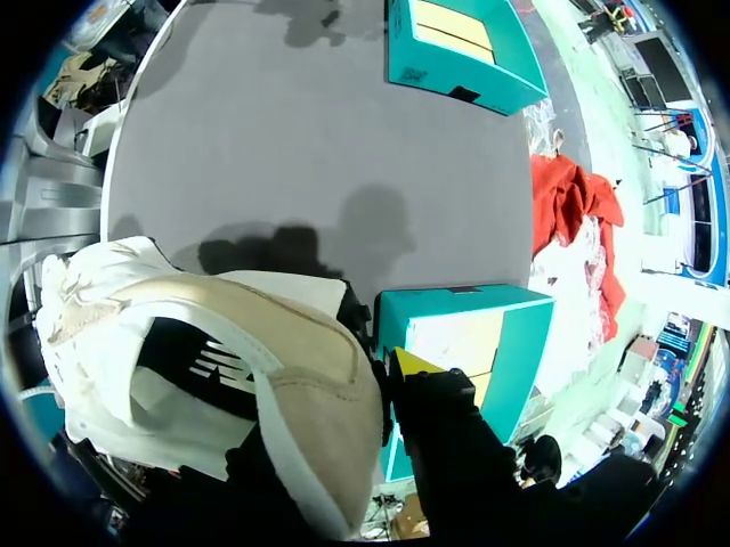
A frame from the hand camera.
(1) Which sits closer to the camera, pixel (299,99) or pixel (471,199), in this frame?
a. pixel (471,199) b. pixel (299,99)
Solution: b.
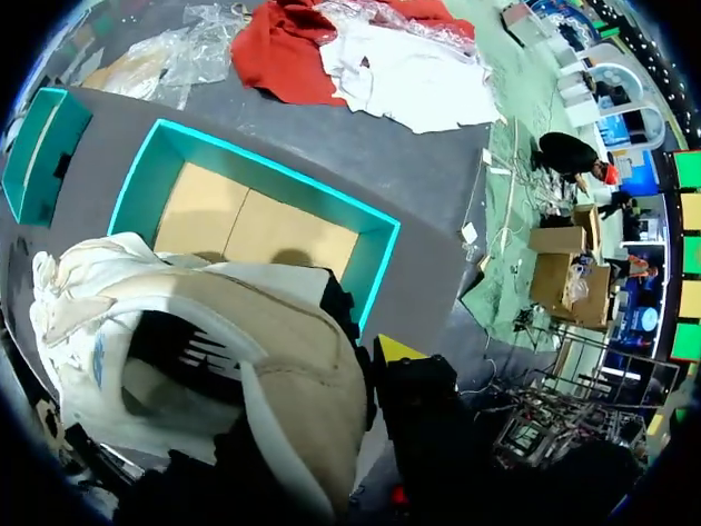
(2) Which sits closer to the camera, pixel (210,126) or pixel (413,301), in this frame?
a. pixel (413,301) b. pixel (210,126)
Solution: b.
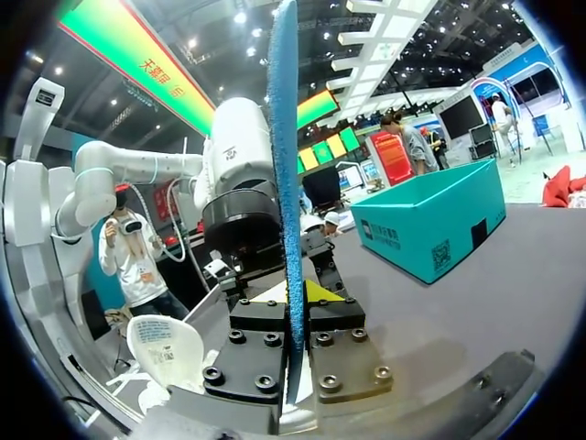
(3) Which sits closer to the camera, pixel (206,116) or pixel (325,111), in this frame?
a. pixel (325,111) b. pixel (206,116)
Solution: b.
